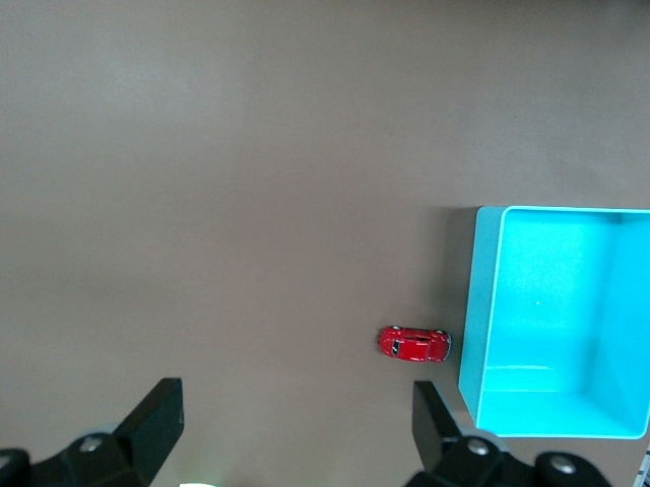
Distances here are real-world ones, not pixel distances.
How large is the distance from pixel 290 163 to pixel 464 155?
0.248 m

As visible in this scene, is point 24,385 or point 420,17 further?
point 24,385

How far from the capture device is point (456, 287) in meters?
0.601

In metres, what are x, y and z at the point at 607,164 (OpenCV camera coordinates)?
(0.409, -0.117, 0.568)

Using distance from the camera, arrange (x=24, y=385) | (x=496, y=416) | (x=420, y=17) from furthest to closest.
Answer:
1. (x=24, y=385)
2. (x=496, y=416)
3. (x=420, y=17)

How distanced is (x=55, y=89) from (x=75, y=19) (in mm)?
95

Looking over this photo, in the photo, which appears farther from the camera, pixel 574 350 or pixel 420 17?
pixel 574 350

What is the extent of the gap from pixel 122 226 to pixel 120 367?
226mm

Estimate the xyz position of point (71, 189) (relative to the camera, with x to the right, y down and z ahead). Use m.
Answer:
(-0.366, -0.080, 0.557)

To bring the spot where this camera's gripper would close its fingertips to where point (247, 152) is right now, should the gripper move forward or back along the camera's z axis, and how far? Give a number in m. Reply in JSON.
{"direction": "forward", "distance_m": 0.389}

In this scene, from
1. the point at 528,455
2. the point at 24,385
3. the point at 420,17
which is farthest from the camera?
the point at 528,455

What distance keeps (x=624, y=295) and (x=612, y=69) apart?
0.327m

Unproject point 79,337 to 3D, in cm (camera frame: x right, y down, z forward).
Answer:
(-38.3, 14.3, 60.2)

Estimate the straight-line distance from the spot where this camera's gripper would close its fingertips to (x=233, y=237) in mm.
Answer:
437

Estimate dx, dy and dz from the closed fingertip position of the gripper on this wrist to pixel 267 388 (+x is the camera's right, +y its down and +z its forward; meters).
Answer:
(-0.085, 0.169, 0.462)

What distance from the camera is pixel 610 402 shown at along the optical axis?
0.601 m

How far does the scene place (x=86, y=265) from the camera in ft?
1.901

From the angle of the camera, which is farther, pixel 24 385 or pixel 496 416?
pixel 24 385

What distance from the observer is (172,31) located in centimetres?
51.8

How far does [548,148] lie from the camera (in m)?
0.561

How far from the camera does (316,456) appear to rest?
2.141 feet

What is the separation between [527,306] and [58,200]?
72.0 centimetres

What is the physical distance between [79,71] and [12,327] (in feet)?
1.299

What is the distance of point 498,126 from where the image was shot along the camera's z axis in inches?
21.79

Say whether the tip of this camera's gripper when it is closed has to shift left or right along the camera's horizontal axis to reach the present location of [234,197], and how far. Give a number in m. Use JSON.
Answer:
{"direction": "left", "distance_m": 0.123}

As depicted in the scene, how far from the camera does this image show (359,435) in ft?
2.123

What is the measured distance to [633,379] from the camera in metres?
0.567
